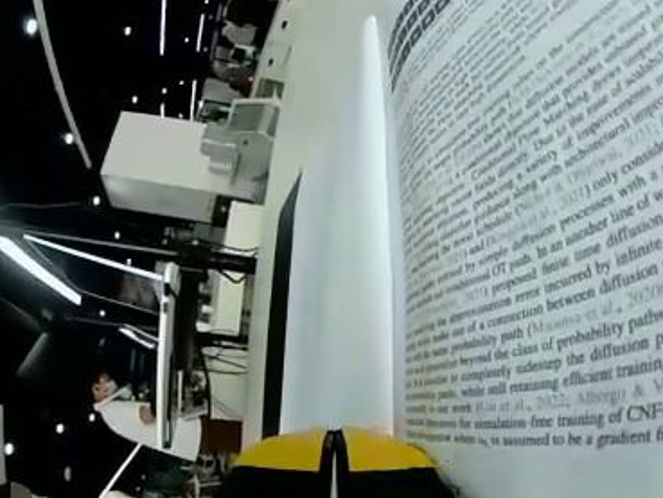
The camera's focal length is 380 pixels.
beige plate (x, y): Not in view
the printed page located at (599, 187) depth from viewpoint (inches): 2.0
